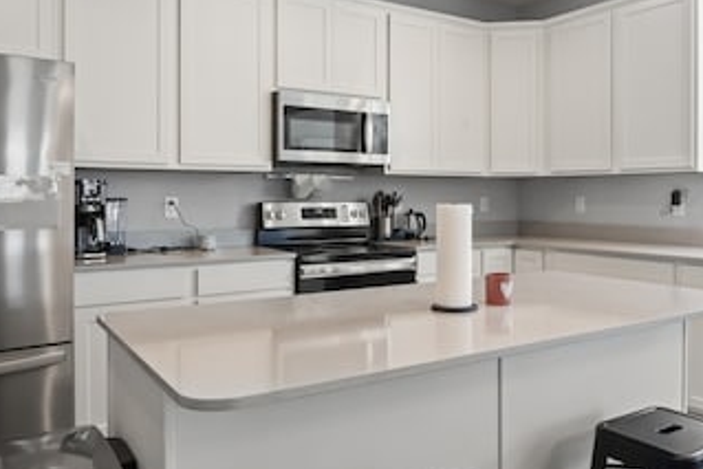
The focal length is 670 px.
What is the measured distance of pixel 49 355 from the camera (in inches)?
120

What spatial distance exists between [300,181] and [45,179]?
67.2 inches

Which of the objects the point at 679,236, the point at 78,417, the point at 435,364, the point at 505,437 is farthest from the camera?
the point at 679,236

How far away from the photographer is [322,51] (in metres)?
4.14

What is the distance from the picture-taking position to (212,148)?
12.7ft

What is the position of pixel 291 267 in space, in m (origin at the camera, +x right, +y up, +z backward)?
(-0.30, -0.17, -3.75)

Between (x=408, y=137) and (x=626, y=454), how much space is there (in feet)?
10.2

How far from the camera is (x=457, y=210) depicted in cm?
191

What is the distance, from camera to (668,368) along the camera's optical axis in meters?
2.15

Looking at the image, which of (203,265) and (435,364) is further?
(203,265)

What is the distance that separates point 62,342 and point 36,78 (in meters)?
1.12

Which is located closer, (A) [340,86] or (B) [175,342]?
(B) [175,342]

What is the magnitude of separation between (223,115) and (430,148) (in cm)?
147

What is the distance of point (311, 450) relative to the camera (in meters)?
1.55

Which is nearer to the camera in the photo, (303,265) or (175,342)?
(175,342)

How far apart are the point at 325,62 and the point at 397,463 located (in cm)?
299

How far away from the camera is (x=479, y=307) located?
2092 mm

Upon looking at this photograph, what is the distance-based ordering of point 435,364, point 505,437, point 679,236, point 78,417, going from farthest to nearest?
point 679,236
point 78,417
point 505,437
point 435,364

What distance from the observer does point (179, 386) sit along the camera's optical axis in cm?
128

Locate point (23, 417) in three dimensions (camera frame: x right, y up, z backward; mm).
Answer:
(-1311, -737, -3008)

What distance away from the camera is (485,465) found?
1764 mm

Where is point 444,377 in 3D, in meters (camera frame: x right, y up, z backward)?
(0.24, -0.36, -1.69)

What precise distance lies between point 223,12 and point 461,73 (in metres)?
1.73
